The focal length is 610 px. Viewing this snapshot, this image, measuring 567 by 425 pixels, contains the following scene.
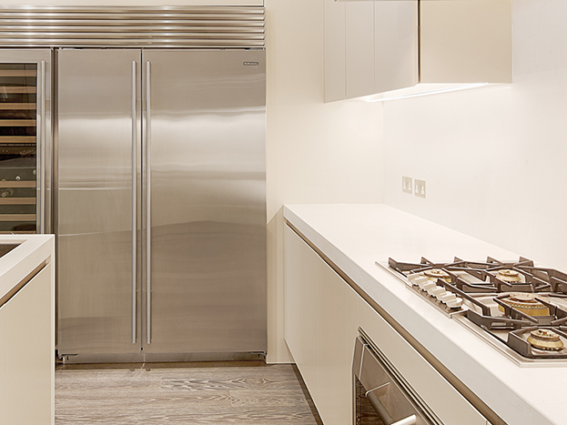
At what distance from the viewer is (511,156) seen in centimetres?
211

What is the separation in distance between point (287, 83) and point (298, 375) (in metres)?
1.53

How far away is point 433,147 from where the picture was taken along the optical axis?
2.74 m

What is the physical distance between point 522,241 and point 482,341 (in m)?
0.93

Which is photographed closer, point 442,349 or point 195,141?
point 442,349

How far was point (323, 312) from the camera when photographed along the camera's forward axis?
2.35 metres

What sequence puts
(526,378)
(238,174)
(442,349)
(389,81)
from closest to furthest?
1. (526,378)
2. (442,349)
3. (389,81)
4. (238,174)

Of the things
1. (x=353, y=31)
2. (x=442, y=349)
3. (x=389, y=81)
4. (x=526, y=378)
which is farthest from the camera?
(x=353, y=31)

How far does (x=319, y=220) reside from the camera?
2.78 meters

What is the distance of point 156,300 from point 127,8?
1543 mm

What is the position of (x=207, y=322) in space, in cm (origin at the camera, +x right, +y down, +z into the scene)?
(-42, 57, 328)

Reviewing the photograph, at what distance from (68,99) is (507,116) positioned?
2049 mm

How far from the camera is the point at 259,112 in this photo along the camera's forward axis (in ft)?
10.5

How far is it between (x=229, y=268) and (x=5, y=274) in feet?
5.73

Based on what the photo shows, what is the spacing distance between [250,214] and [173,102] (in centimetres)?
72

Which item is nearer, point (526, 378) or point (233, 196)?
point (526, 378)

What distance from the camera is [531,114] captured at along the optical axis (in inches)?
78.4

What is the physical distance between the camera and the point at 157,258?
125 inches

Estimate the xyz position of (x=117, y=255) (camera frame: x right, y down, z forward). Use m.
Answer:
(-0.87, 0.22, 3.13)

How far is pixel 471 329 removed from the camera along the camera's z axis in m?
1.28

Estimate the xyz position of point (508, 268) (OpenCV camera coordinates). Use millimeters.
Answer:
(593, 144, 1769)

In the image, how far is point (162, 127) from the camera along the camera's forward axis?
3097 millimetres

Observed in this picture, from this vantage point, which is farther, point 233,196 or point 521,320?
point 233,196
